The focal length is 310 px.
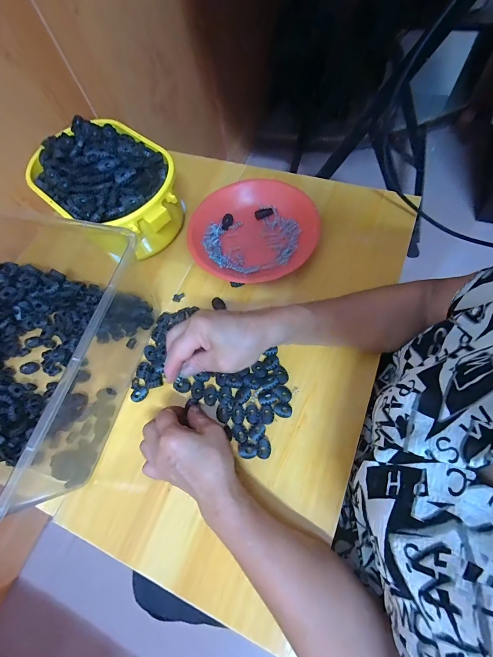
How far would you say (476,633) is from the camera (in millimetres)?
159

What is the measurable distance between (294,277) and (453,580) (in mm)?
346

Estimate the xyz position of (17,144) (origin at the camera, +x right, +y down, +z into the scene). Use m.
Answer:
(-0.357, -0.286, 0.480)

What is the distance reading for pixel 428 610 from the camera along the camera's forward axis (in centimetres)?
18.9

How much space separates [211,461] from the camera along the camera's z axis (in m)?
0.303

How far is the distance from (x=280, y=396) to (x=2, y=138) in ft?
1.834

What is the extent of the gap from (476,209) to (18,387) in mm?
1346

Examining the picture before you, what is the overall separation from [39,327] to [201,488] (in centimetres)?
34.5

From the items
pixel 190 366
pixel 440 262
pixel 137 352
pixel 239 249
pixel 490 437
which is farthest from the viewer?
pixel 440 262

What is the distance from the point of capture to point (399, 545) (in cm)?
21.4

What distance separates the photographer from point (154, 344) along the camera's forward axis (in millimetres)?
428

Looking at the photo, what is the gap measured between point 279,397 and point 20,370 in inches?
14.16

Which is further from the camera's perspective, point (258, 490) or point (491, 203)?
point (491, 203)

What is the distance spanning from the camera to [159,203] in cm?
40.9

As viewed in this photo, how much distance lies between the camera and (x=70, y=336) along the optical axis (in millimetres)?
439

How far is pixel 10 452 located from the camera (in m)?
0.376

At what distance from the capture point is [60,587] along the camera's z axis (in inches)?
29.25

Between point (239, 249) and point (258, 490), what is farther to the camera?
point (239, 249)

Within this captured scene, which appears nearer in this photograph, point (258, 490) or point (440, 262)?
point (258, 490)

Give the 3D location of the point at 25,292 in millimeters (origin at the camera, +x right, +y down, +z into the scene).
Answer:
(-320, -52, 447)

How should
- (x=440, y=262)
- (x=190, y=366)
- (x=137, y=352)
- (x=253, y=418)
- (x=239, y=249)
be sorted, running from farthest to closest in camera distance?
(x=440, y=262), (x=239, y=249), (x=137, y=352), (x=253, y=418), (x=190, y=366)

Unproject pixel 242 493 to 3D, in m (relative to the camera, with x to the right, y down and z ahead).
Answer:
(-0.004, 0.161, 0.301)

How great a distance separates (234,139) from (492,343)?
119.7 centimetres
